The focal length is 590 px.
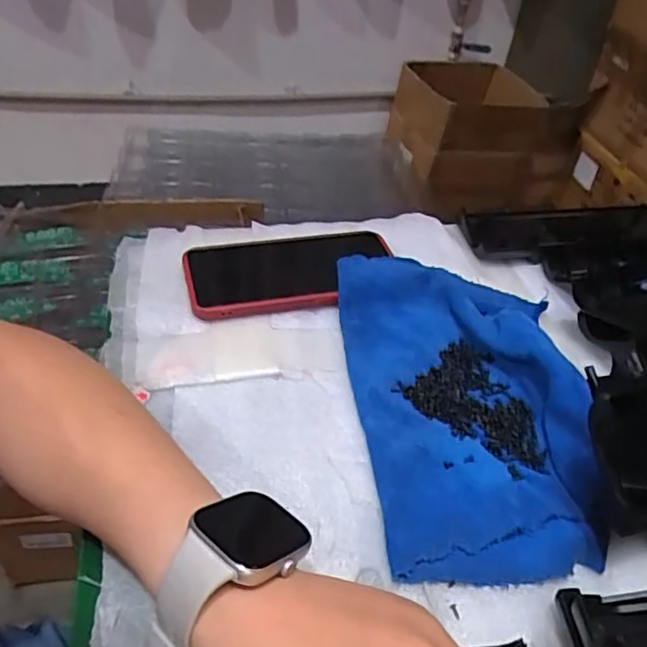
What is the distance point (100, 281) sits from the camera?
0.939 meters

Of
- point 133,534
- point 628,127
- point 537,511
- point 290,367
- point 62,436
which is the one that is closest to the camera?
point 133,534

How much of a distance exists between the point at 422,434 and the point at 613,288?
18.7cm

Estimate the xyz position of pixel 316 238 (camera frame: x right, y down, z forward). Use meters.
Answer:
(-0.006, -0.070, 0.482)

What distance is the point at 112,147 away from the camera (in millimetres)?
1466

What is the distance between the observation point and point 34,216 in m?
1.045

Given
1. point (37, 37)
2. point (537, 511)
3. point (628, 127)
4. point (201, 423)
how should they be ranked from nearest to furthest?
1. point (537, 511)
2. point (201, 423)
3. point (37, 37)
4. point (628, 127)

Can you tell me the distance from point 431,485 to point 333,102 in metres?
1.536

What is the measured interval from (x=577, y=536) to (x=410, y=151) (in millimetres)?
1476

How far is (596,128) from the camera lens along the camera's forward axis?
1608mm

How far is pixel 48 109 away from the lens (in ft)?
4.661

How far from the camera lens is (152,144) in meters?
1.541

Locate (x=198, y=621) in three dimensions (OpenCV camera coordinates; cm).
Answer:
(-4.6, 10.9, 21.5)

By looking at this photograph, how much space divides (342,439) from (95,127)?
4.469 feet

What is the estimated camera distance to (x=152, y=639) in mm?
267

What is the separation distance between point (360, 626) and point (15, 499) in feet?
2.721

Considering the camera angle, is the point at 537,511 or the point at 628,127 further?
the point at 628,127

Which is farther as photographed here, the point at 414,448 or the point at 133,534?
the point at 414,448

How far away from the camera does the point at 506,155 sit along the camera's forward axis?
62.73 inches

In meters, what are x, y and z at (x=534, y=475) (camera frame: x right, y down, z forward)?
(0.122, 0.088, 0.339)

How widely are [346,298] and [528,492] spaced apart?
0.180 meters

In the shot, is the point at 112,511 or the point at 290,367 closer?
the point at 112,511

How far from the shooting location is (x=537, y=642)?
276mm
